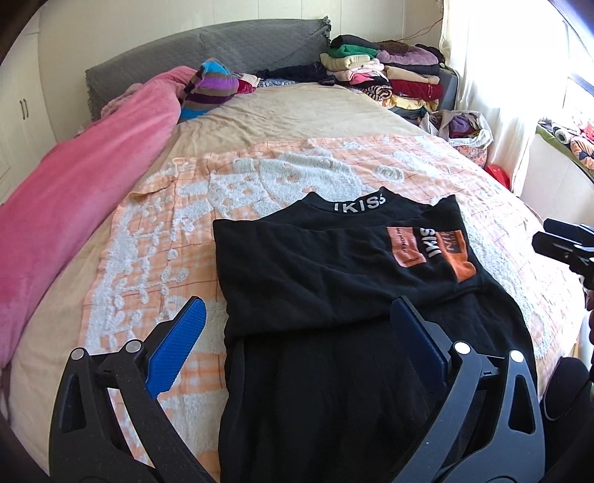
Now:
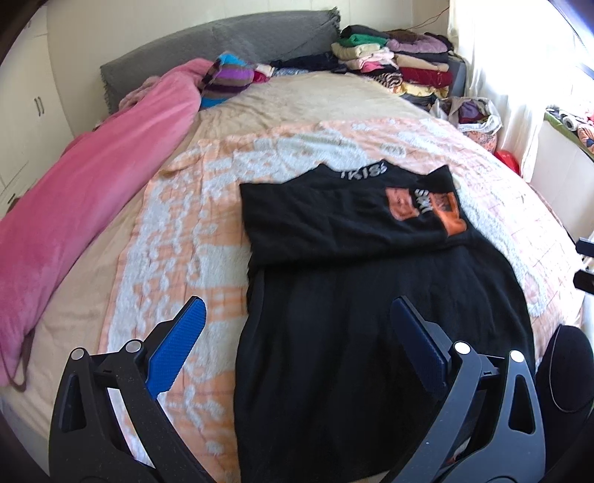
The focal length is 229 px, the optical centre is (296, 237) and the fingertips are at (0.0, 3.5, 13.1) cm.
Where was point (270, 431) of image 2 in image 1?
out of view
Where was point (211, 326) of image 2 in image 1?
[186, 399]
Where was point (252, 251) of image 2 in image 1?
[228, 314]
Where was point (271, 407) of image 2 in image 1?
out of view
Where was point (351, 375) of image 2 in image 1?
[350, 459]
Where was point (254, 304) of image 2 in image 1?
[235, 382]
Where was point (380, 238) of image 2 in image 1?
[383, 296]
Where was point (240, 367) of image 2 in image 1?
[224, 453]
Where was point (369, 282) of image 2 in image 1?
[371, 351]
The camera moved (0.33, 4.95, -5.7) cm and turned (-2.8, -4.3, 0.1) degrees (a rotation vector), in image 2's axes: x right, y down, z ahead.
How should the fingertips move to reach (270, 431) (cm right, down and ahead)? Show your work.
Match in image 1: out of view, so can't triangulate
Depth: about 14.7 cm
Right of the camera: about -2.3 cm
Down from the camera: about 17.2 cm
From the fingertips = (right, down, depth) - fingertips = (-2.3, 17.2, 14.7) - (0.0, 3.5, 13.1) = (-2.3, 13.7, 1.6) cm
Would closing now pinch that exact spot? no
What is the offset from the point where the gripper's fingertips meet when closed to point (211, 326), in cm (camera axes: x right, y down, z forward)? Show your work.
Match in image 1: (186, 399)
Lens distortion: too large to triangulate
Depth: about 23.9 cm
Right of the camera: about -9.9 cm
Down from the camera: about 10.4 cm
From the fingertips = (right, down, depth) - fingertips = (-9.9, 10.4, 23.9) - (0.0, 3.5, 13.1) = (-9.9, 6.9, 10.8) cm
Would closing now pinch that exact spot? no
